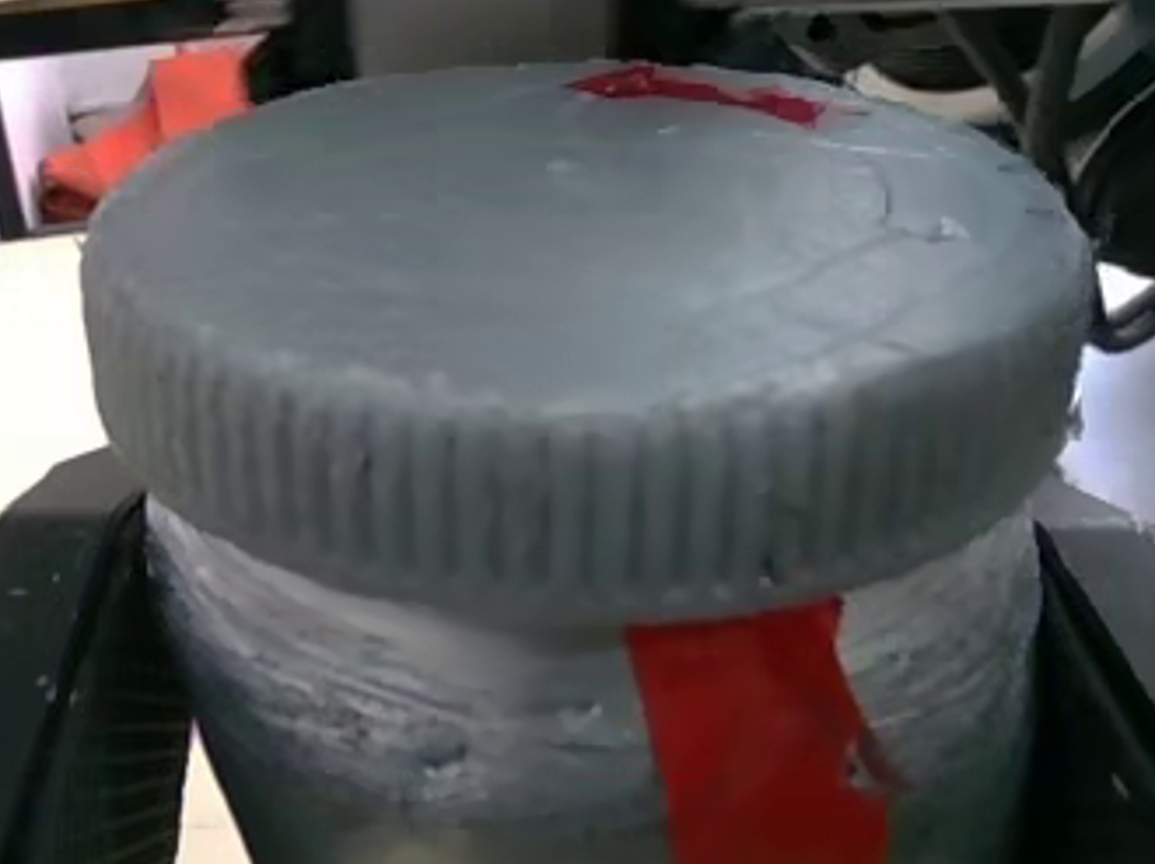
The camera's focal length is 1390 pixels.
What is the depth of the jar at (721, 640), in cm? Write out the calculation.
Physical span ≈ 4.4 cm
Edges: (173, 640), (1034, 640)
Span in the image = 1034 - 173 = 861 px
Depth = focal length × physical span / span in the image = 1390 × 4.4 / 861 = 7.1 cm
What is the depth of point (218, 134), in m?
0.084
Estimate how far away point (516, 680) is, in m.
0.060
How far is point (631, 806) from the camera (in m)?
0.061
